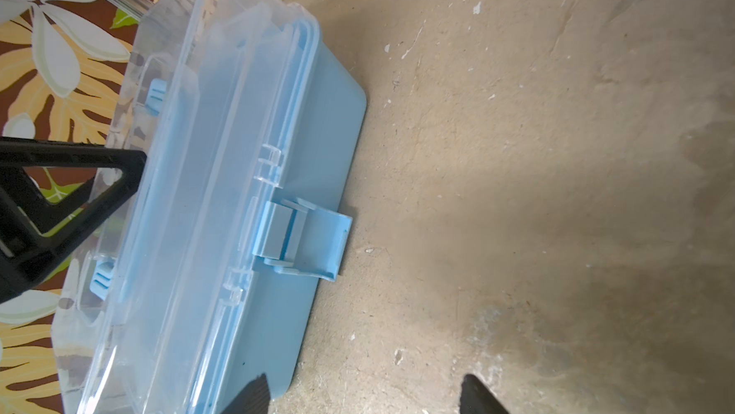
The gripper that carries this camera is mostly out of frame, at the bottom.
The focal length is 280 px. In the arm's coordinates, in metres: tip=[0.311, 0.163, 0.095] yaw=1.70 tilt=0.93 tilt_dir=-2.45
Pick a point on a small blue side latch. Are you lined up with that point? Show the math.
Small blue side latch: at (303, 242)
Where the gripper would land if lowered vertically: (448, 365)
Error right in the picture ≈ -0.079 m
Error up in the picture ≈ 0.072 m
Picture right, in the arm's axes = (cos(yaw), sin(yaw)) = (cos(1.70), sin(1.70)) = (-0.129, 0.992)
Picture up, in the arm's axes = (-sin(yaw), cos(yaw)) = (-0.992, -0.129)
Move = error right × picture right + error up × picture up = -0.079 × (-0.129, 0.992) + 0.072 × (-0.992, -0.129) = (-0.061, -0.088) m
Goal = tip + move = (0.311, 0.163) + (-0.061, -0.088) = (0.250, 0.075) m
Length of the move = √((-0.061)² + (-0.088)²) = 0.107 m
Lined up (within 0.02 m)? 0.107 ≥ 0.02, so no
